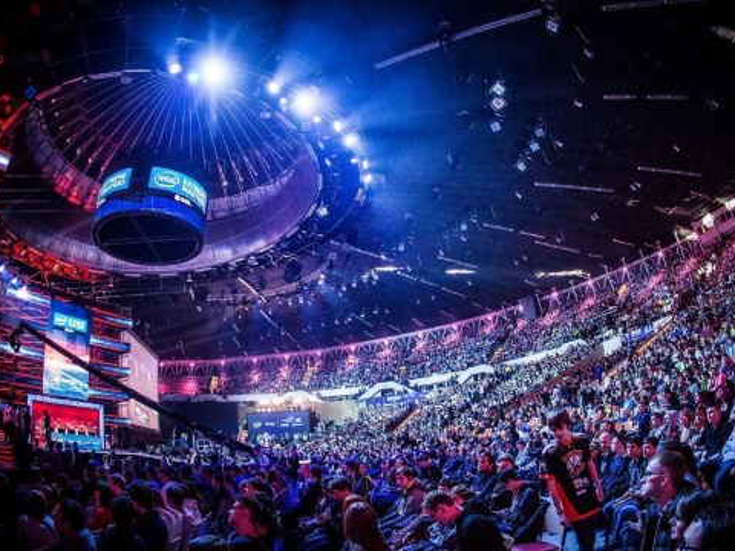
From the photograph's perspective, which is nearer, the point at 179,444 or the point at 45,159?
the point at 45,159

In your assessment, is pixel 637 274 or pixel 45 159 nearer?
pixel 45 159

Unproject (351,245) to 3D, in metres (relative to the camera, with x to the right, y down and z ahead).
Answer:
(-0.74, -1.39, 26.27)

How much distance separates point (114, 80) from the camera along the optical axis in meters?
17.8

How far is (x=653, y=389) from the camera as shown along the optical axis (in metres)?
16.4

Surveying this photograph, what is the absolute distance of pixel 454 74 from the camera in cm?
1608

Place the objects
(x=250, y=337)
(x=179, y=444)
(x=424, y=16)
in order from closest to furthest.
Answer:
1. (x=424, y=16)
2. (x=179, y=444)
3. (x=250, y=337)

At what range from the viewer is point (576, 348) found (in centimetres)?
3095

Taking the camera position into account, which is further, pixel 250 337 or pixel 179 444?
pixel 250 337

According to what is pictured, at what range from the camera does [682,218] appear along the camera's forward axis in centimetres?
2834

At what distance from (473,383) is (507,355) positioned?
11.5ft

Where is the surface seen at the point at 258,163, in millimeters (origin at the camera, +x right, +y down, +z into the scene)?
(-4741, -4888, 24548)

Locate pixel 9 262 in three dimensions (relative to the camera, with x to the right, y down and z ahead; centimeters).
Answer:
(-1572, -57, 2518)

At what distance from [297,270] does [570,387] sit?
1396 cm

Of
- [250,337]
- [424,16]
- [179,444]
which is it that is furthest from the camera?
[250,337]

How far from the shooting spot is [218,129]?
22612 millimetres

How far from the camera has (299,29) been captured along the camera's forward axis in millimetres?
14500

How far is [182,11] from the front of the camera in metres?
13.7

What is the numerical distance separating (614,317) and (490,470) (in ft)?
81.8

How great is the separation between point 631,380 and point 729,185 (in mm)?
12032

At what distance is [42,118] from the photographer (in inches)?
800

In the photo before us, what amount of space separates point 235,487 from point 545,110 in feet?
47.1

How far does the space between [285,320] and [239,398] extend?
11.8m
